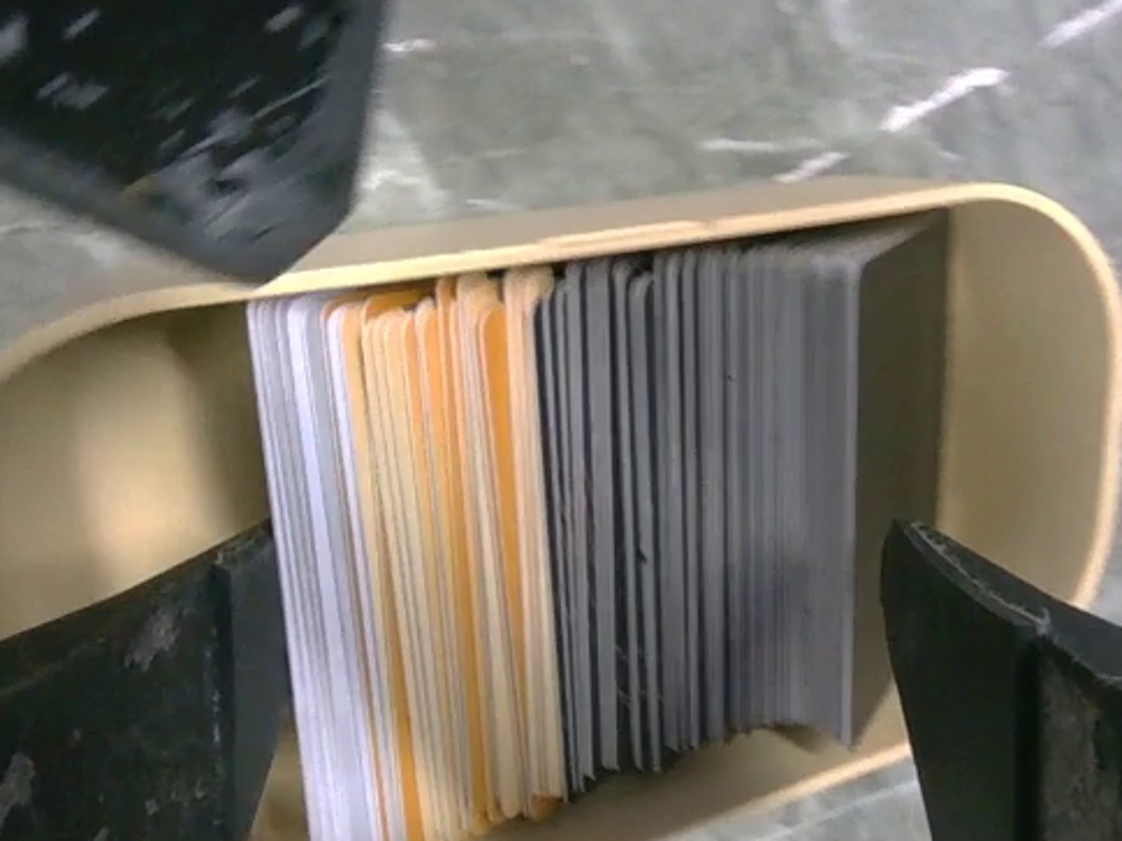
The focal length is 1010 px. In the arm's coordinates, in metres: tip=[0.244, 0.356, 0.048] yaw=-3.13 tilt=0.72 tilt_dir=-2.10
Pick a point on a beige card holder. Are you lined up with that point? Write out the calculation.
Beige card holder: at (73, 473)
Going straight down, the gripper lands at: (590, 537)
Gap right in the picture: about -0.071 m
Gap up in the picture: about 0.009 m
Picture right, in the arm's axes = (cos(yaw), sin(yaw)) = (cos(-3.13), sin(-3.13)) = (-1.000, -0.012)
Picture up, in the arm's axes = (-sin(yaw), cos(yaw)) = (0.012, -1.000)
Move = gap right * picture right + gap up * picture up = -0.071 * (-1.000, -0.012) + 0.009 * (0.012, -1.000) = (0.071, -0.008) m
Target = tip + move = (0.244, 0.356) + (0.071, -0.008) = (0.315, 0.348) m
Distance to move = sqrt(0.071^2 + (-0.008)^2) = 0.071 m
Lined up (within 0.02 m)? 0.071 >= 0.02, so no
